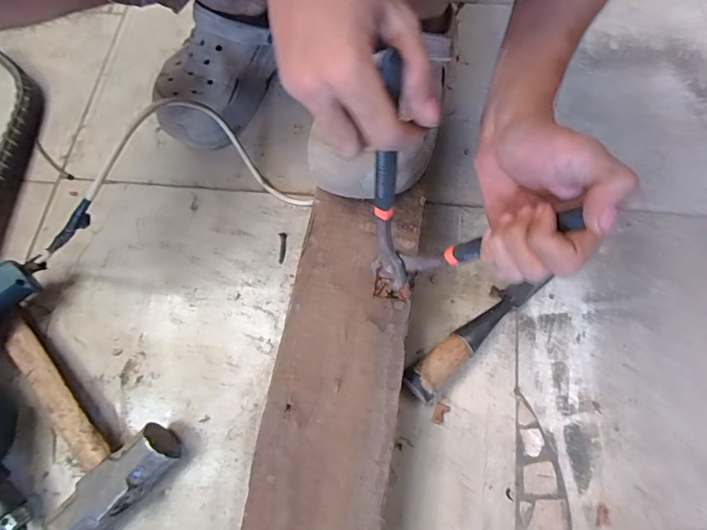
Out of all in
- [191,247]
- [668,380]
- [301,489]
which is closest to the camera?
[301,489]

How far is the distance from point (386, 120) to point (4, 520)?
1.696 ft

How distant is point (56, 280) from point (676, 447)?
2.373 ft

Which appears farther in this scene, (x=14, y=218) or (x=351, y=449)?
(x=14, y=218)

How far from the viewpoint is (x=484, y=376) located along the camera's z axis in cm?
46.2

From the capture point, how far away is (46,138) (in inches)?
25.22

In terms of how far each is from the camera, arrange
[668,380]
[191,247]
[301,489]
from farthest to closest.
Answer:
[191,247], [668,380], [301,489]

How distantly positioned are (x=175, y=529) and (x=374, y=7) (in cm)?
49.4

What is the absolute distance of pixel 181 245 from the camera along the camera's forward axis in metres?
0.559

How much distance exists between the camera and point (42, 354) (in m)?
0.500

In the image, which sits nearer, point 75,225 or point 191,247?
point 75,225

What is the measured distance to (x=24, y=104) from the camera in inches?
24.93

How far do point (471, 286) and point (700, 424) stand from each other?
272 mm

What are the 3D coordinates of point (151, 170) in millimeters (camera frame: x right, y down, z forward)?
(-267, -126, 604)

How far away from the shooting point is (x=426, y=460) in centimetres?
43.9

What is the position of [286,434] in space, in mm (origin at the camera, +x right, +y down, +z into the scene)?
(-56, 148, 387)

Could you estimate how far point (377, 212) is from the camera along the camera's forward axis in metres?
0.331

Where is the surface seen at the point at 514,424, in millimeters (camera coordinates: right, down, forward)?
(170, 167, 442)

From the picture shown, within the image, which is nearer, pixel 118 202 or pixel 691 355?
pixel 691 355

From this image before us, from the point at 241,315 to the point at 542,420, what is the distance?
353 millimetres

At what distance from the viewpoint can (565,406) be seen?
17.39 inches

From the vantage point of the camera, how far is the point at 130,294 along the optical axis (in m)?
0.543

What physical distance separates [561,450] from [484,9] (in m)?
0.609
